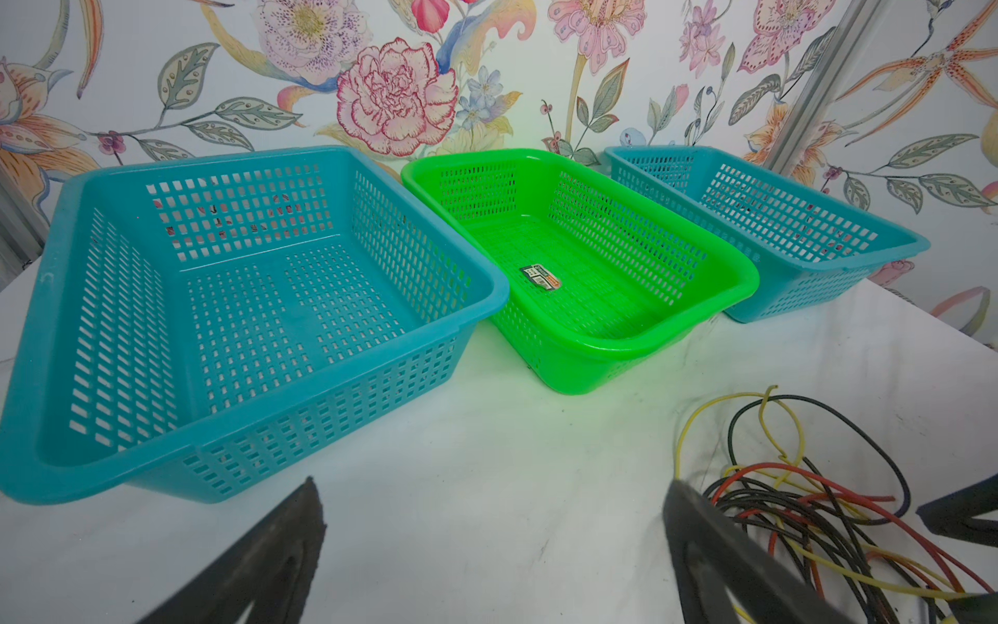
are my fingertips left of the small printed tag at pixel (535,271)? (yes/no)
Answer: yes
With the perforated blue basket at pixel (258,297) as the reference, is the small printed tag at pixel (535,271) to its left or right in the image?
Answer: right
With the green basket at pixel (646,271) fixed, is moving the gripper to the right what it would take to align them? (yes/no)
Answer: yes
